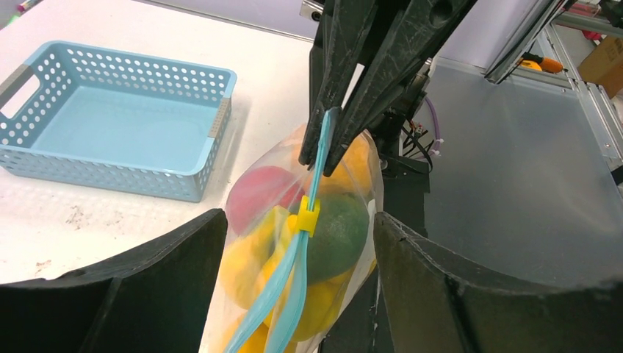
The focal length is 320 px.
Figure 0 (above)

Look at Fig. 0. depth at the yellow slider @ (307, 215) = 14.2 cm
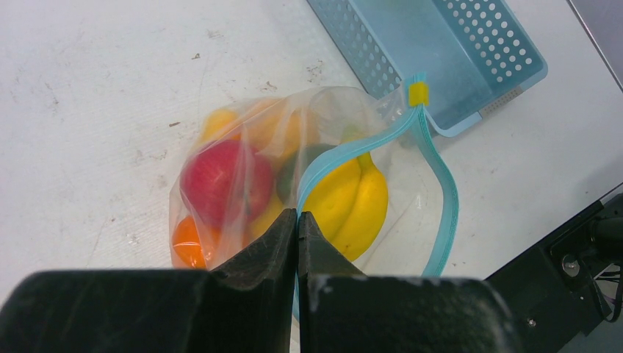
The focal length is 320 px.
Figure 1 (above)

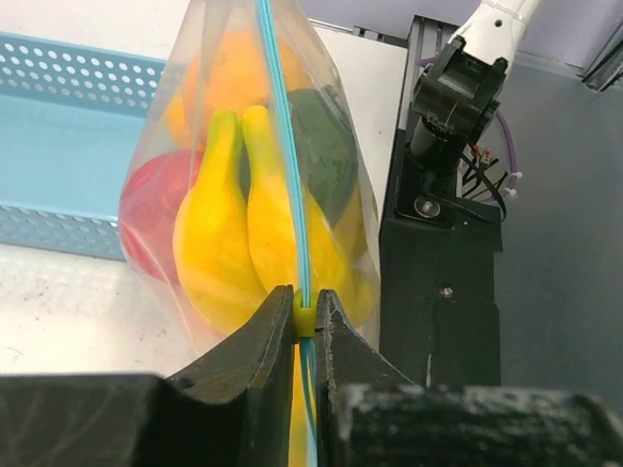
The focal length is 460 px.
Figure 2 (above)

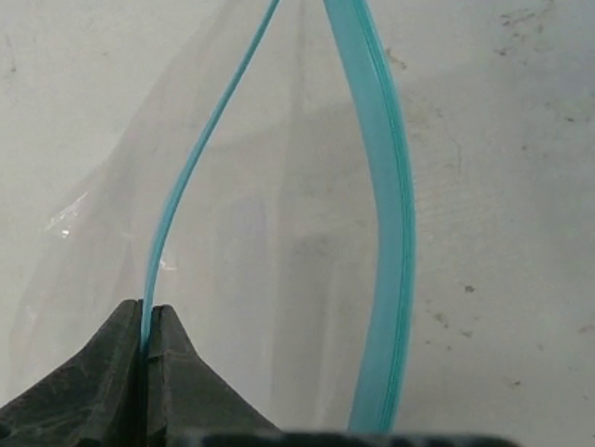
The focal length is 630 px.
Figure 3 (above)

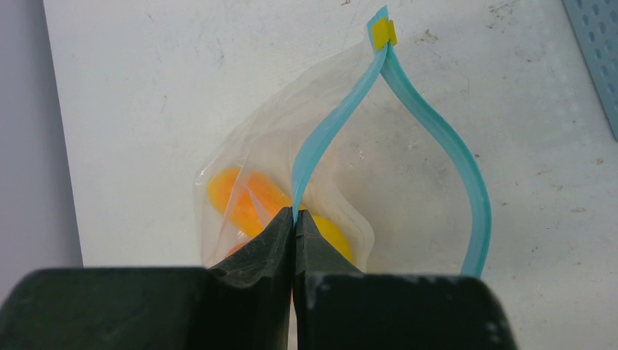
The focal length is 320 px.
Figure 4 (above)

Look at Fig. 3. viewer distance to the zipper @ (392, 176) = 35.3 cm
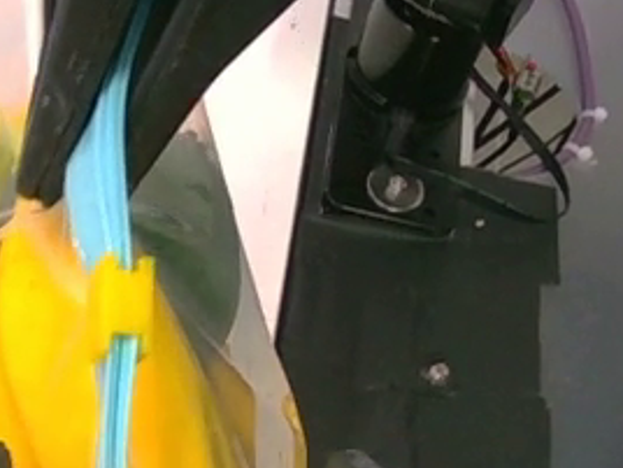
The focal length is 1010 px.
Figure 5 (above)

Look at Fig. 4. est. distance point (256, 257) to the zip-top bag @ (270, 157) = 27.7 cm
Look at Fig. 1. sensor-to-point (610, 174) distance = 50.9 cm
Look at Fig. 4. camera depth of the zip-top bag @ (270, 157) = 35.9 cm
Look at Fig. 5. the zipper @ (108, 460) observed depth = 13.9 cm
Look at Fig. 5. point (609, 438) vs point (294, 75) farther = point (294, 75)
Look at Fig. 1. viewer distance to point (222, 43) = 40.3 cm
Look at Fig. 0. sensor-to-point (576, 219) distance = 53.9 cm
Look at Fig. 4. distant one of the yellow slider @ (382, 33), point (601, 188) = point (601, 188)
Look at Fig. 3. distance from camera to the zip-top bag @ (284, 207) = 35.9 cm
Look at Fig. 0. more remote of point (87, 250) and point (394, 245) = point (87, 250)
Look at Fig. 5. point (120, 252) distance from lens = 14.9 cm
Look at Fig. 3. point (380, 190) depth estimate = 35.4 cm
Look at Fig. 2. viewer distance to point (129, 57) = 49.1 cm
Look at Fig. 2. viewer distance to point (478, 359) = 43.4 cm
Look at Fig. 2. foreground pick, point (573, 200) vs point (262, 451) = point (262, 451)
